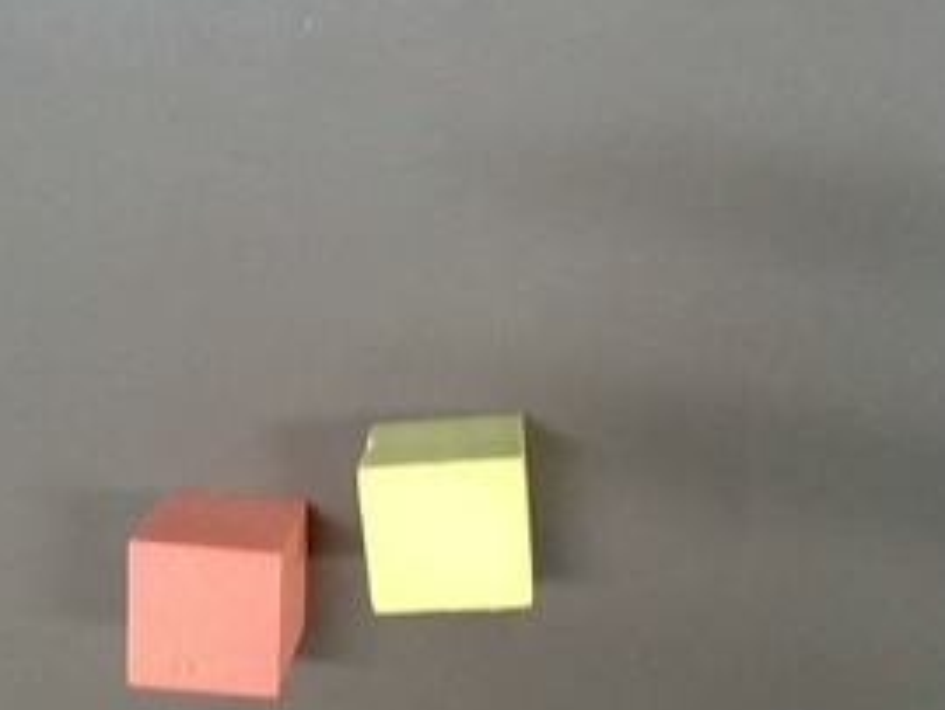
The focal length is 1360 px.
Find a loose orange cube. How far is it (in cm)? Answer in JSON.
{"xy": [215, 596], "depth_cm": 51.9}
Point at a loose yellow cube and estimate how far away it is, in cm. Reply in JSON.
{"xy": [442, 512], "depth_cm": 51.0}
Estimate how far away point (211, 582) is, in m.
0.518
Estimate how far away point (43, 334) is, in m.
0.566
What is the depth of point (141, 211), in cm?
55.4
